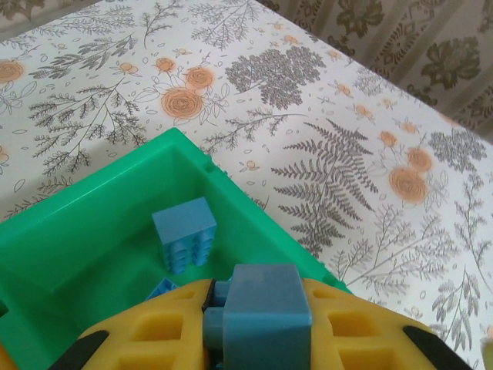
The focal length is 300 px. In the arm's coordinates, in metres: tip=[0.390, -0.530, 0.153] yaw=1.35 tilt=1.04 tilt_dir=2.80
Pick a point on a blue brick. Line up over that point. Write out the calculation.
Blue brick: at (262, 304)
Spot straight below the gripper: (254, 295)
Offset right in the picture ~ -0.003 m
Offset up in the picture ~ -0.008 m
Picture right, in the arm's axes = (cos(yaw), sin(yaw)) = (cos(1.35), sin(1.35)) = (0.219, 0.976)
Picture up, in the arm's axes = (-sin(yaw), cos(yaw)) = (-0.976, 0.219)
Move = offset right * picture right + offset up * picture up = -0.003 * (0.219, 0.976) + (-0.008) * (-0.976, 0.219) = (0.007, -0.005) m
New position = tip + move = (0.390, -0.530) + (0.007, -0.005) = (0.397, -0.535) m
Length of the move = sqrt(0.007**2 + (-0.005)**2) = 0.009 m
Already lined up (within 0.02 m)? 0.009 < 0.02, so yes
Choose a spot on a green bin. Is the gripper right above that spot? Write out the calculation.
Green bin: at (77, 254)
Spot straight below the gripper: (254, 295)
Offset right in the picture ~ -0.090 m
Offset up in the picture ~ 0.041 m
Picture right, in the arm's axes = (cos(yaw), sin(yaw)) = (cos(1.35), sin(1.35)) = (0.219, 0.976)
Picture up, in the arm's axes = (-sin(yaw), cos(yaw)) = (-0.976, 0.219)
Move = offset right * picture right + offset up * picture up = -0.090 * (0.219, 0.976) + 0.041 * (-0.976, 0.219) = (-0.060, -0.079) m
New position = tip + move = (0.390, -0.530) + (-0.060, -0.079) = (0.330, -0.609) m
Length of the move = sqrt((-0.060)**2 + (-0.079)**2) = 0.099 m
Lined up (within 0.02 m)? 0.099 >= 0.02, so no
